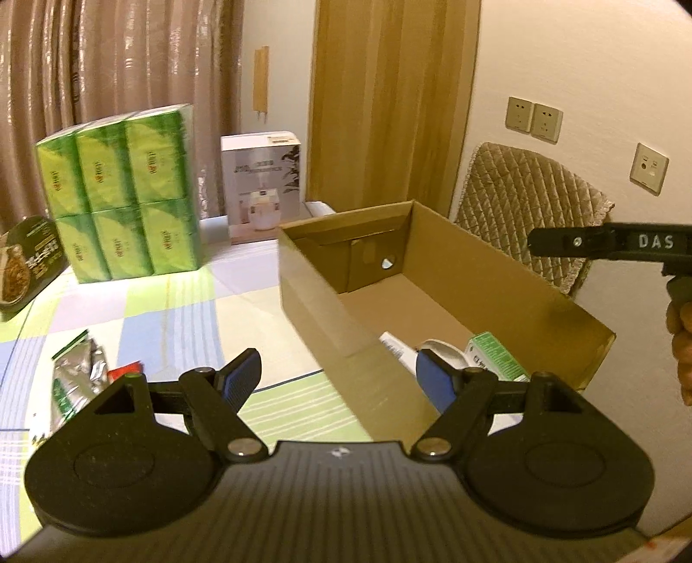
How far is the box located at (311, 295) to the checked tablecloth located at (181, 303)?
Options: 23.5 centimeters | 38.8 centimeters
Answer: 23.5 centimeters
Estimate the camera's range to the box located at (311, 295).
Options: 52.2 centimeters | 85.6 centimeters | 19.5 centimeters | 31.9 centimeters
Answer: 31.9 centimeters
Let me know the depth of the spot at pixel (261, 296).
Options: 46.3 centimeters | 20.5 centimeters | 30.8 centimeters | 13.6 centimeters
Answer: 46.3 centimeters
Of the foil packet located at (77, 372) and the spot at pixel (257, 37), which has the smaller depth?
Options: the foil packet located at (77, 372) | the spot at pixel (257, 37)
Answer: the foil packet located at (77, 372)
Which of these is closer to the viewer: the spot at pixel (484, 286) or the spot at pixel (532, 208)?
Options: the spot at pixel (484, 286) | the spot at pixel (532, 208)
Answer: the spot at pixel (484, 286)
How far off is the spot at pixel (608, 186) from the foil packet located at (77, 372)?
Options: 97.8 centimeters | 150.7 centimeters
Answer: 97.8 centimeters
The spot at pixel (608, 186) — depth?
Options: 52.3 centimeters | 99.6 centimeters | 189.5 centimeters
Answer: 52.3 centimeters
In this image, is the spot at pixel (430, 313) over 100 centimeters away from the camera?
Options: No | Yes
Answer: No
